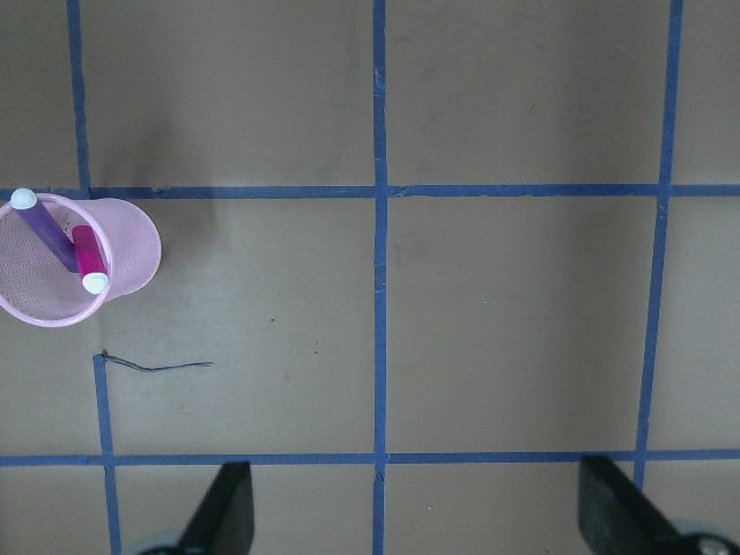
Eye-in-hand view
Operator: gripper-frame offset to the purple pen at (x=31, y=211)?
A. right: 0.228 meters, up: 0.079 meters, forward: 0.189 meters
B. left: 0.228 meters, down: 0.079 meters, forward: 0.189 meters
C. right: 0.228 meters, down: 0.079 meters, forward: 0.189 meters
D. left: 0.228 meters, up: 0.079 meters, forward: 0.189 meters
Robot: D
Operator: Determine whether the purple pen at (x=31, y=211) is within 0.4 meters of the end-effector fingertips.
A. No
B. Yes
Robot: B
